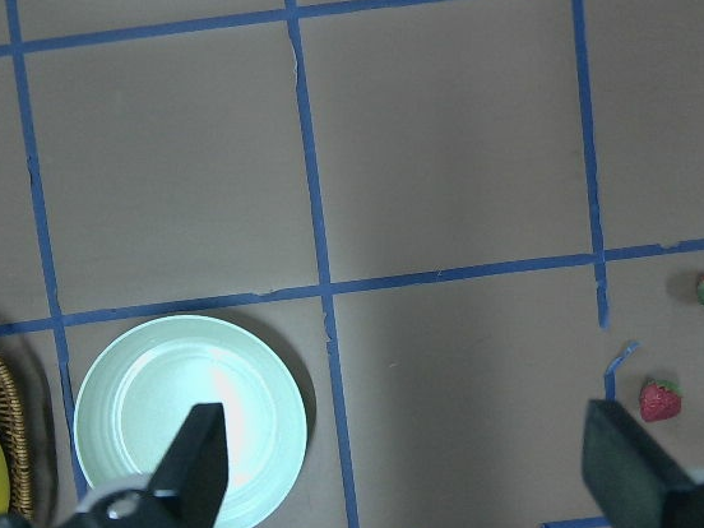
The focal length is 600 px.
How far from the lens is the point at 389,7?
1.664 ft

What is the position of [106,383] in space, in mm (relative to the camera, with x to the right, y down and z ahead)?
(-211, 103, 515)

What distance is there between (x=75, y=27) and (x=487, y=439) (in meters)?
0.503

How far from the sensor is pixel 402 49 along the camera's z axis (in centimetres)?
50.8

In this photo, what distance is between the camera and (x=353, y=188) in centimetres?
51.6

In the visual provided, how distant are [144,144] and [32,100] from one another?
0.103 m

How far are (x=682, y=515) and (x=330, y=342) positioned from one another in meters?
0.429

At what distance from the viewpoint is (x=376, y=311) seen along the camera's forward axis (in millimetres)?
520

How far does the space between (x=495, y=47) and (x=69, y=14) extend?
36.3cm

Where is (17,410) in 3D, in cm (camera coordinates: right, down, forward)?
(-27.8, 12.1, 49.6)

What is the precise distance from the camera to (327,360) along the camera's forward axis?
524mm

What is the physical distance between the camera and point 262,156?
515mm

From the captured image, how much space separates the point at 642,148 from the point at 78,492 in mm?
581

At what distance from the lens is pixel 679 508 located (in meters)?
0.105

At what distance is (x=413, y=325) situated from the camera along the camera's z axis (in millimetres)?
520

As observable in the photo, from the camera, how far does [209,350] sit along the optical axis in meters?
0.518

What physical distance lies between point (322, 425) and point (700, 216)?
1.237ft

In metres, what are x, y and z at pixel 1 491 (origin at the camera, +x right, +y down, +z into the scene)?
(-0.290, 0.189, 0.493)
